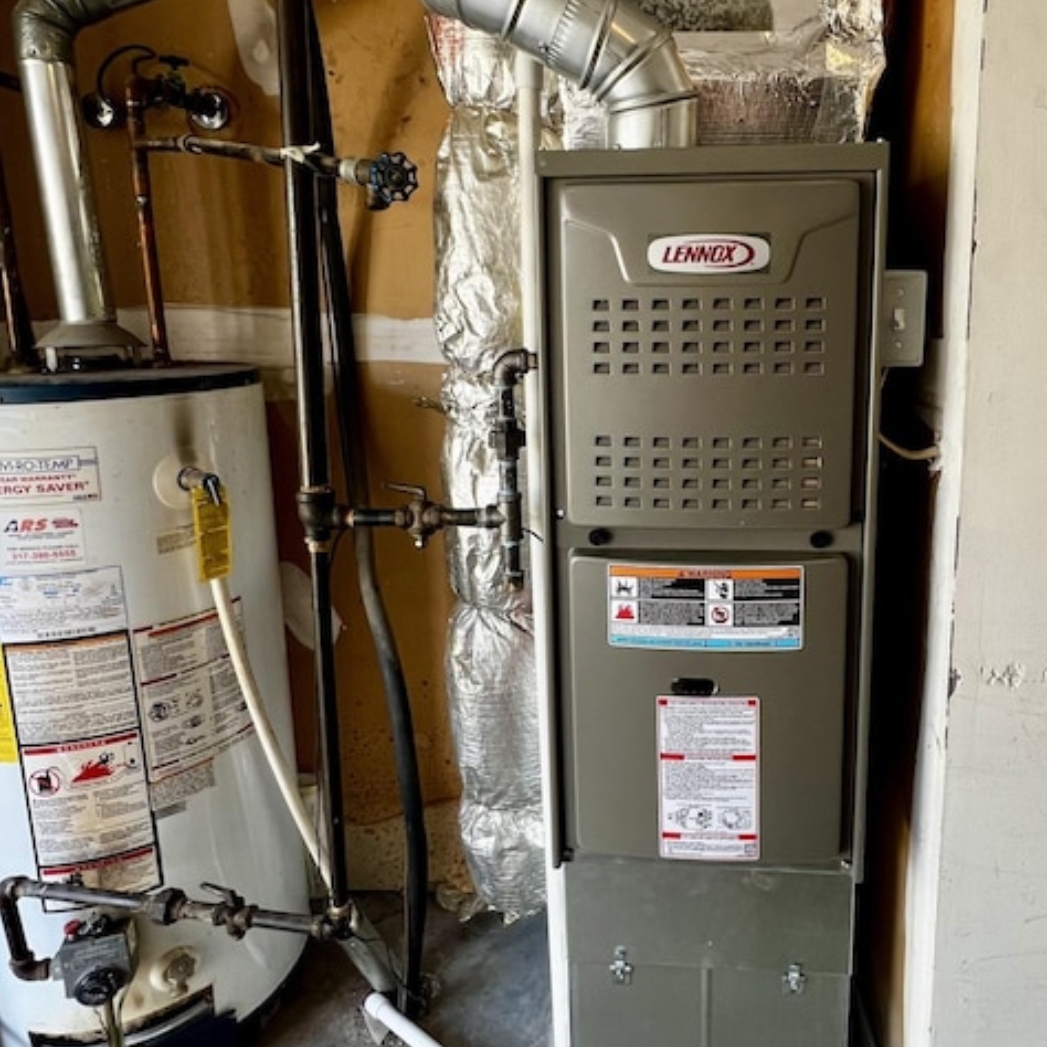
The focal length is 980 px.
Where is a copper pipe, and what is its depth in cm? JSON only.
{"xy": [3, 221], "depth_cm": 134.7}
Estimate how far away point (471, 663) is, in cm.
136.3
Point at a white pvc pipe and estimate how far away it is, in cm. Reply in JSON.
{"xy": [544, 584], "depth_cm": 97.9}
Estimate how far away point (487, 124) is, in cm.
126.6
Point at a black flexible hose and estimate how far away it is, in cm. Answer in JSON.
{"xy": [372, 586], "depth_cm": 136.9}
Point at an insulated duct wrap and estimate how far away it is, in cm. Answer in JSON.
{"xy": [482, 305], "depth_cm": 128.4}
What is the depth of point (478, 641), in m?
1.358
